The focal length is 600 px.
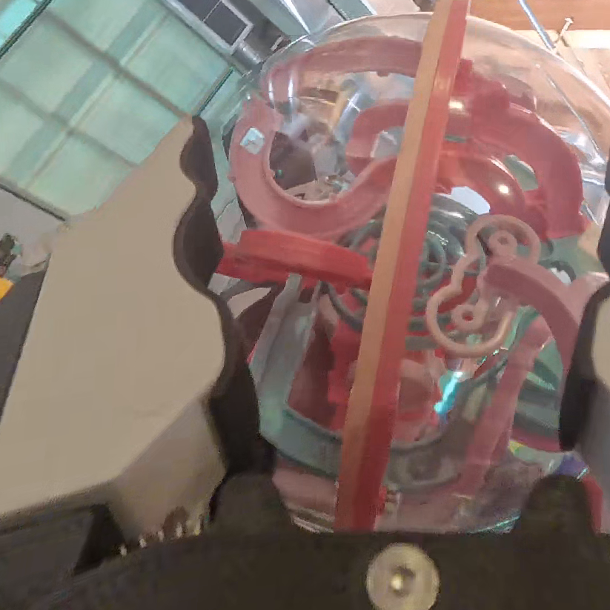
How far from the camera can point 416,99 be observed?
0.373ft

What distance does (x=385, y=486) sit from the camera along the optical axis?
0.135 m

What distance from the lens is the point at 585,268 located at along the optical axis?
13.0 cm

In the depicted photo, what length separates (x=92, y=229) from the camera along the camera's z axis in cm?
10.0

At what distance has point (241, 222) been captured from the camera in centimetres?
15.3

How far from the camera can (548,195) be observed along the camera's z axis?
130 millimetres

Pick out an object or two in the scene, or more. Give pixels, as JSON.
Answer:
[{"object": "maze ball", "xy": [424, 264]}]
